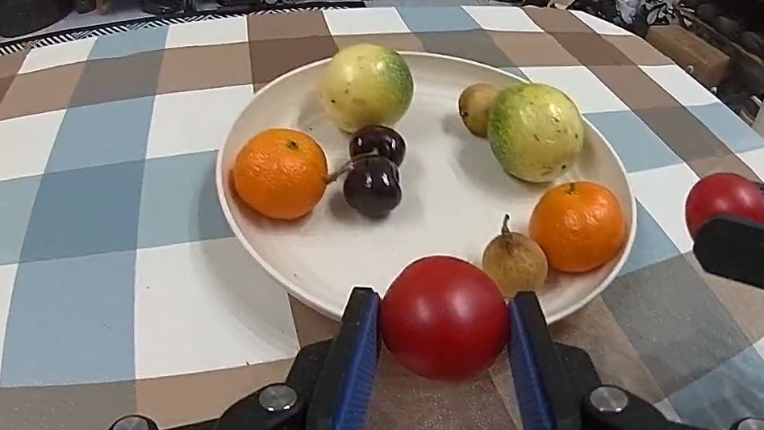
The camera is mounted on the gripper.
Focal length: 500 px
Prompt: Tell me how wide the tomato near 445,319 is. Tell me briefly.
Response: Width-wise, the tomato near 445,319 comes in at 3.1 centimetres.

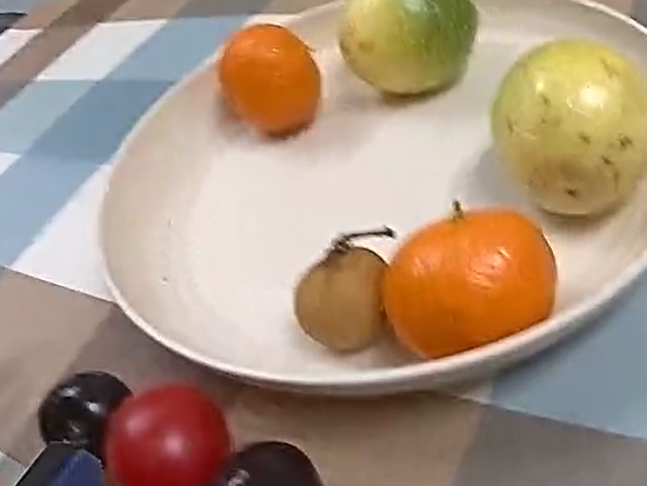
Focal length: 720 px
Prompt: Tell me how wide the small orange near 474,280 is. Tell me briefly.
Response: Width-wise, the small orange near 474,280 comes in at 4.0 centimetres.

